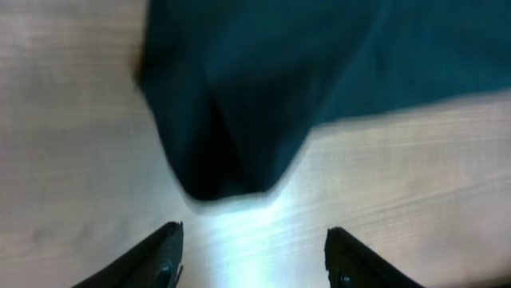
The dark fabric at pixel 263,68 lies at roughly 7 inches from the camera.
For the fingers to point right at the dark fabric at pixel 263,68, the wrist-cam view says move up.
